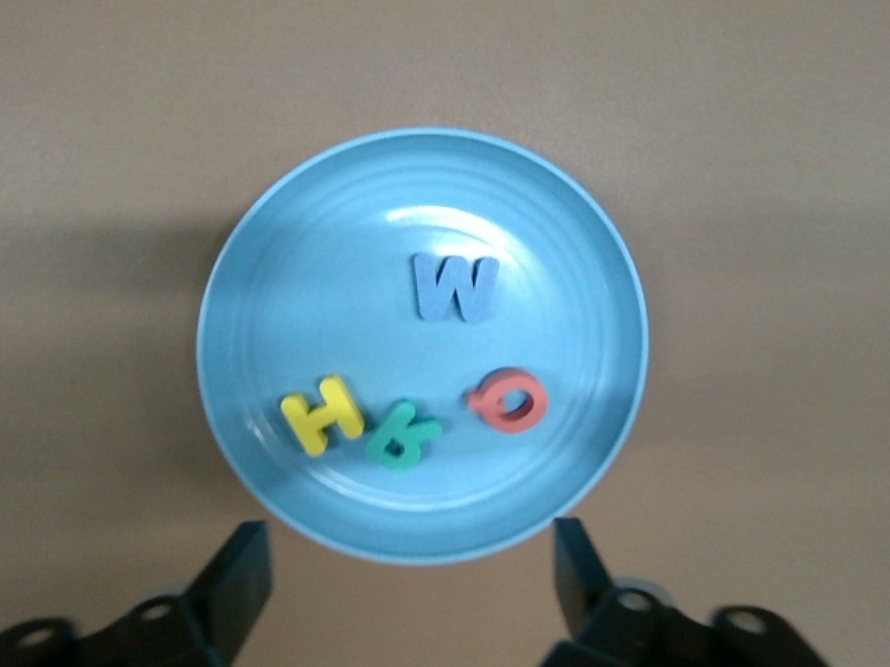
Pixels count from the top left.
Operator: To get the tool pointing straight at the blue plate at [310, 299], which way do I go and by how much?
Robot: Approximately 0.050 metres left and 0.067 metres up.
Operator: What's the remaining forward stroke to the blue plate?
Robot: 0.087 metres ahead.
